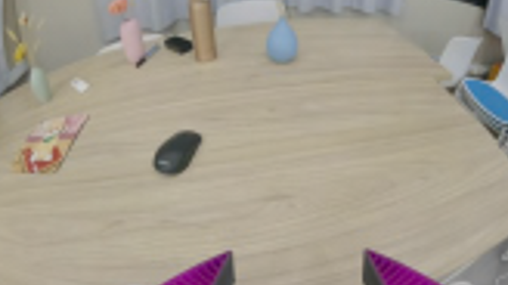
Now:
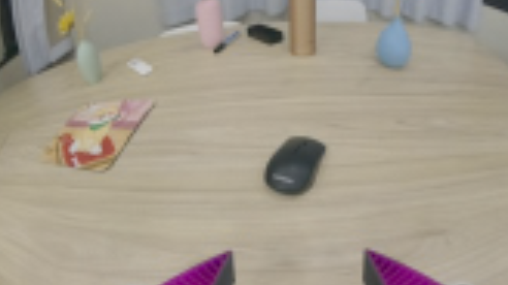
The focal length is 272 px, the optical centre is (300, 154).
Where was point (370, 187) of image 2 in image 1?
[231, 164]
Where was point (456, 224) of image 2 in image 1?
[303, 190]
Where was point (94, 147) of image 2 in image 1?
[47, 155]
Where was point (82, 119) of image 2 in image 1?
[37, 134]
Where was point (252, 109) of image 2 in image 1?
[155, 113]
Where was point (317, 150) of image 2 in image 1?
[193, 139]
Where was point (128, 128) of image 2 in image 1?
[70, 138]
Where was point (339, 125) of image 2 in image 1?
[218, 118]
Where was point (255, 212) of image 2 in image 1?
[147, 188]
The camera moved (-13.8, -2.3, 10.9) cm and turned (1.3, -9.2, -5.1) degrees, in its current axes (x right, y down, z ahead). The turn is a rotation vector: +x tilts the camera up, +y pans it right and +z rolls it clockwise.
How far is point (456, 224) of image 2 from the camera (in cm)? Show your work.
Match in image 1: (303, 190)
Lens distortion: too large to triangulate
Depth by eye ~ 30.2 cm
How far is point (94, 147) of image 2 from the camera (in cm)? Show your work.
Match in image 1: (47, 155)
Lens distortion: too large to triangulate
Depth by eye ~ 39.5 cm
